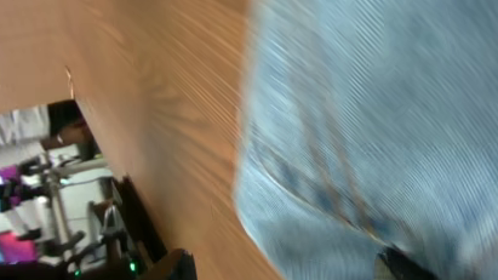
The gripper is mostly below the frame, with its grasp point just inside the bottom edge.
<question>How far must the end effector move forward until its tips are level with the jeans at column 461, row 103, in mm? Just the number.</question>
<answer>31</answer>
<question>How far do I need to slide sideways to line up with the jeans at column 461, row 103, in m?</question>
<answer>right by 0.049</answer>
